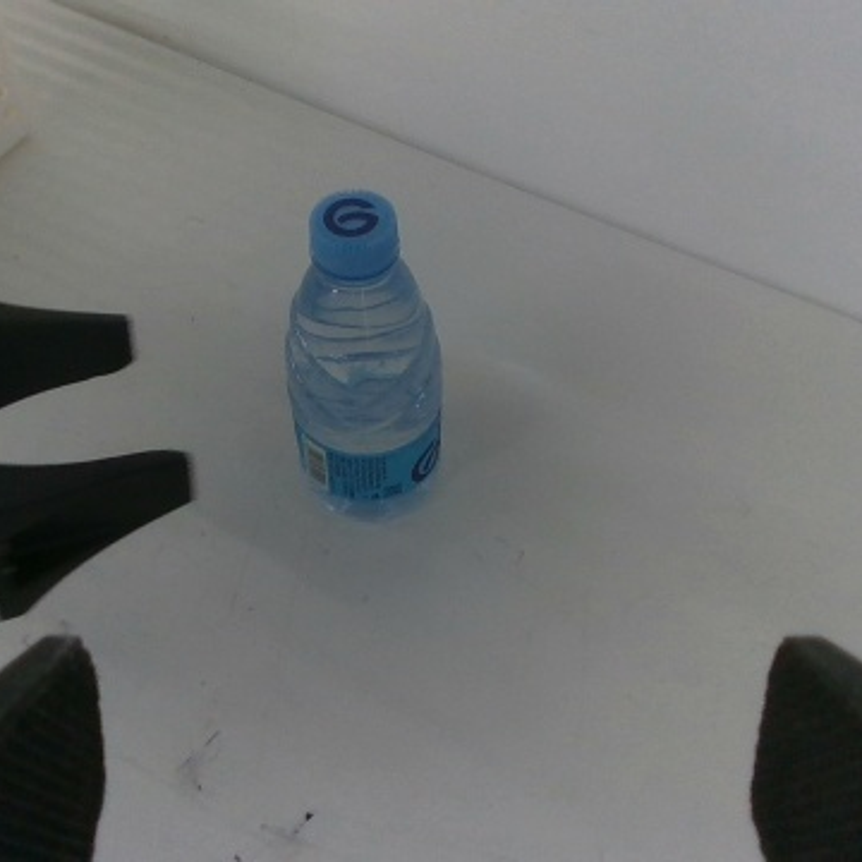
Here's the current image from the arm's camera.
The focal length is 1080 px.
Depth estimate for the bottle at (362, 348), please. about 405 mm
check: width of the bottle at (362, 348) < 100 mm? yes
